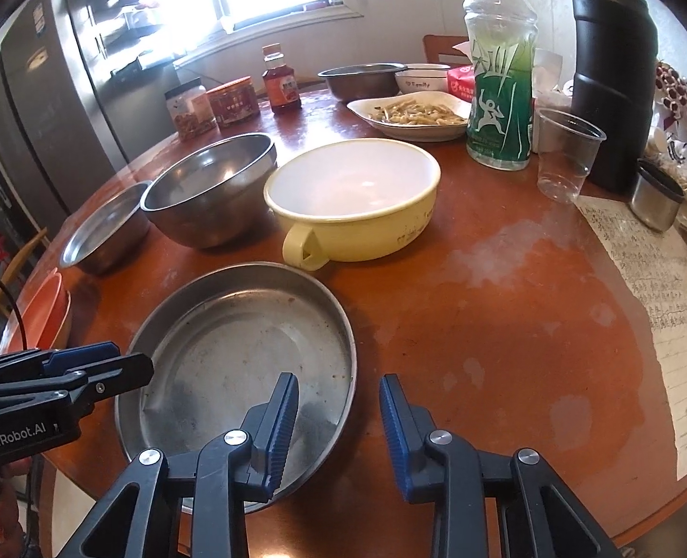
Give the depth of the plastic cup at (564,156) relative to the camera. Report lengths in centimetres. 17.7 cm
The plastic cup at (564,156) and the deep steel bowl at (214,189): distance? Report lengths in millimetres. 266 mm
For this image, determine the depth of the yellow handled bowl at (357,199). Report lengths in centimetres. 21.7 cm
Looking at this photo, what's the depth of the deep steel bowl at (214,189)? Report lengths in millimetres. 164 mm
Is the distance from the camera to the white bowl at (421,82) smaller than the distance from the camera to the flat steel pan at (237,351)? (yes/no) no
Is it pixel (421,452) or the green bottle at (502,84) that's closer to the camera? pixel (421,452)
